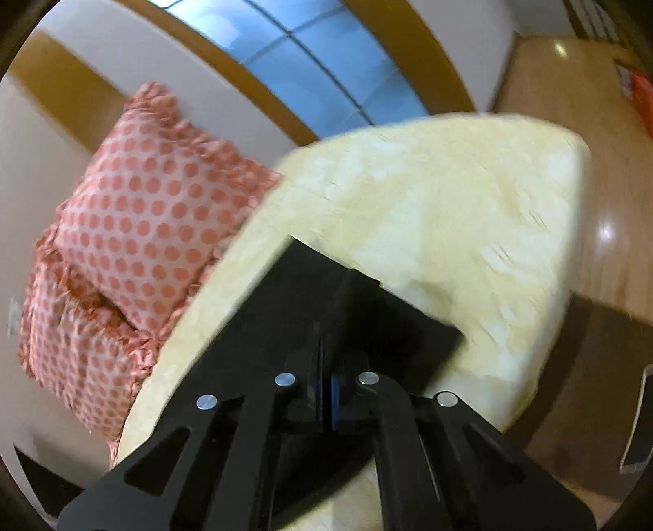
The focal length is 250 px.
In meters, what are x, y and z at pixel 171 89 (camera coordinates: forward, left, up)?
(0.419, 0.391, 0.443)

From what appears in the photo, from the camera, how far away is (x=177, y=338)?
1.207 feet

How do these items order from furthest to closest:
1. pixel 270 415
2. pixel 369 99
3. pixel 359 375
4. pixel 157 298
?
pixel 369 99 > pixel 157 298 > pixel 359 375 > pixel 270 415

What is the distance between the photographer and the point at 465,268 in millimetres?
118

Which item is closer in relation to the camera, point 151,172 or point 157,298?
point 151,172

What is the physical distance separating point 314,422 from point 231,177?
485mm

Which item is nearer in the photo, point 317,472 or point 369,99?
point 317,472

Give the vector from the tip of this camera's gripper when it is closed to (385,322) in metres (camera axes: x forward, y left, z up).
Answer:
(-0.008, -0.028, 0.009)

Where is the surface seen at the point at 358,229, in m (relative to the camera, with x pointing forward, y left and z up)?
(0.200, -0.025, 0.029)

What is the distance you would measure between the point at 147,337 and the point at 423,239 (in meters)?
0.598

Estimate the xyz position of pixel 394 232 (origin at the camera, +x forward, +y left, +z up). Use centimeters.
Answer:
(17.1, -4.7, 2.4)

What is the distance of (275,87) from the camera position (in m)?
0.840

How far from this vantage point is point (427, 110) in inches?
52.39

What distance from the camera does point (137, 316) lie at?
0.399 metres

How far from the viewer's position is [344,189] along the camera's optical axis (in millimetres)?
253

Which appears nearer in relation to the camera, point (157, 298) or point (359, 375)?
point (359, 375)

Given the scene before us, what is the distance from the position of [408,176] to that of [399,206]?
3.6cm

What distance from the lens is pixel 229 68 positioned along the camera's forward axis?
476mm

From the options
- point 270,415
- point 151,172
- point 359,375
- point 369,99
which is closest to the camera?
point 270,415

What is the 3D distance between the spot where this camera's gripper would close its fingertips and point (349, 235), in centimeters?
9.8

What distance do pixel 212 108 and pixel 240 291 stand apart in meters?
0.521

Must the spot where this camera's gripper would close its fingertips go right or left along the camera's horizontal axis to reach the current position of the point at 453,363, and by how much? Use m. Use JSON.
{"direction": "right", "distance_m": 0.056}

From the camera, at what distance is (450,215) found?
0.143 meters

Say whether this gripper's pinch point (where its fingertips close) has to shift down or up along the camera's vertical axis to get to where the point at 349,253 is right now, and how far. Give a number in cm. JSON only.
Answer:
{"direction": "up", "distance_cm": 4.6}

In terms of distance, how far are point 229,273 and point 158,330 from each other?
248 millimetres

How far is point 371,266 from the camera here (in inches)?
6.62

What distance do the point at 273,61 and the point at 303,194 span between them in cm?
92.5
